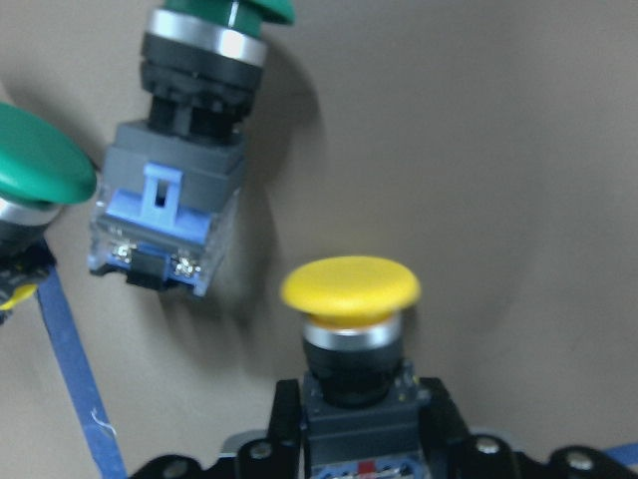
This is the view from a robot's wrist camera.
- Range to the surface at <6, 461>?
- 16.7 cm.
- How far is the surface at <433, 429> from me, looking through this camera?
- 12.9 cm.
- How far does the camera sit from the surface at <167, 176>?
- 11.0 cm.
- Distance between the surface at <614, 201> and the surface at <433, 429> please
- 9.8 cm.
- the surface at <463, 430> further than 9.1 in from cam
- No.
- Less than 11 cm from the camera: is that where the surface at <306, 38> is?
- No.
